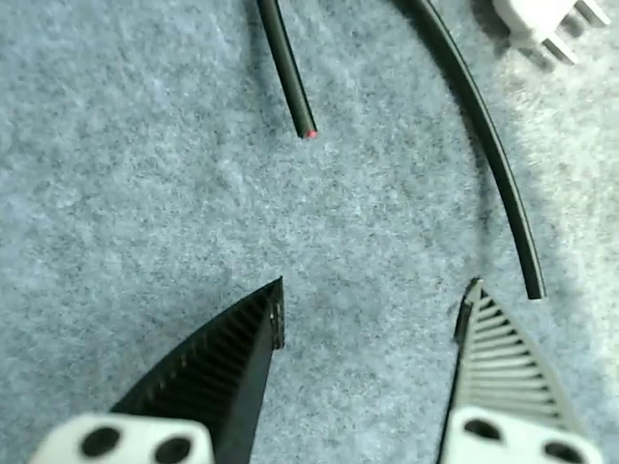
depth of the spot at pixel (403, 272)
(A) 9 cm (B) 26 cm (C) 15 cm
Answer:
C
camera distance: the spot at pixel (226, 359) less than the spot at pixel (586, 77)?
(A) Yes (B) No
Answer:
A
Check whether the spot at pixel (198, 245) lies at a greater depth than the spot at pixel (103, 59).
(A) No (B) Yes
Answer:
B
